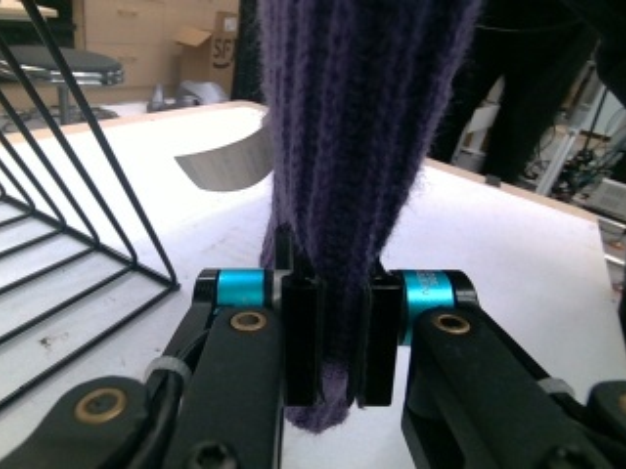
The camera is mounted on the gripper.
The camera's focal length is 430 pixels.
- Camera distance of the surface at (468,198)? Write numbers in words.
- Four hundred ninety-four millimetres.
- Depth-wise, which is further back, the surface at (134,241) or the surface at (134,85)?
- The surface at (134,85).
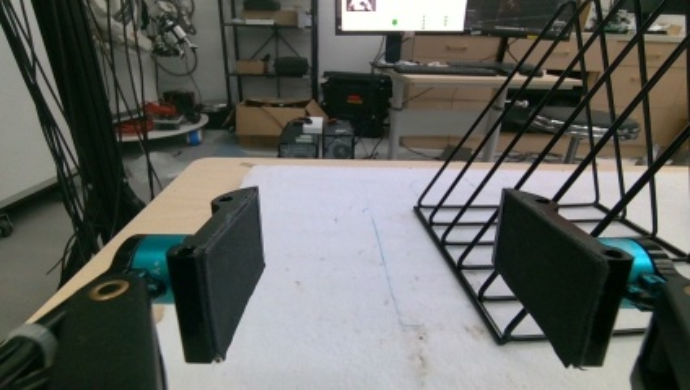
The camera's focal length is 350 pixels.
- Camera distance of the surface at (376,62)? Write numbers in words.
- One thousand seven hundred seventy-five millimetres.
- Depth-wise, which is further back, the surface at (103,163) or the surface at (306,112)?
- The surface at (306,112).
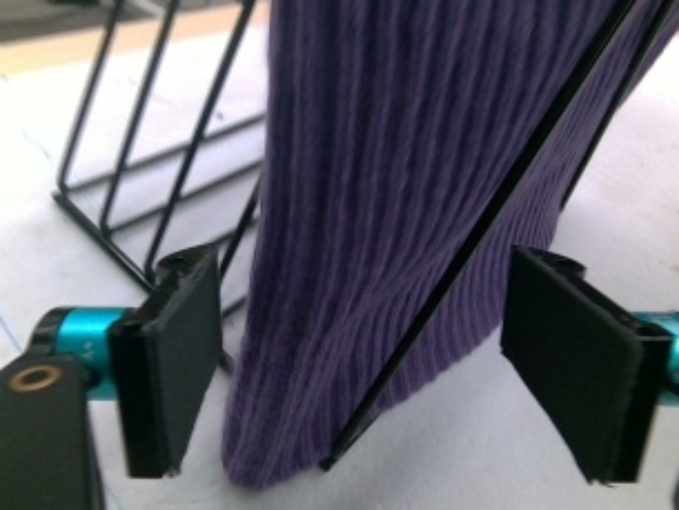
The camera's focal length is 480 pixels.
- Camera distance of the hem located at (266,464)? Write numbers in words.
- One hundred twenty-eight millimetres.
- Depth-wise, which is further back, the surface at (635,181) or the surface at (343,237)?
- The surface at (635,181).
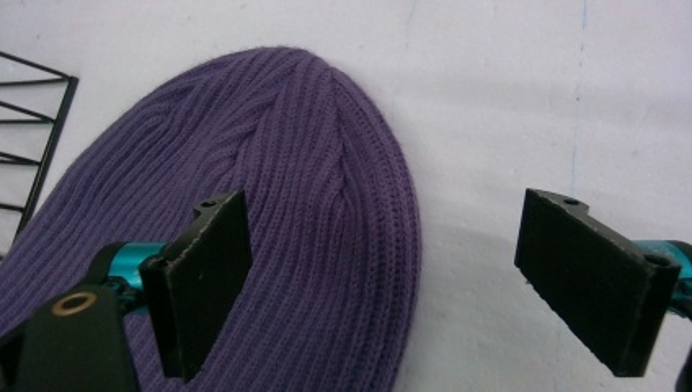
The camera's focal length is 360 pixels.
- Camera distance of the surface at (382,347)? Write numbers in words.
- One hundred nineteen millimetres.
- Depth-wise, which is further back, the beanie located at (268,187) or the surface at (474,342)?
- The beanie located at (268,187).
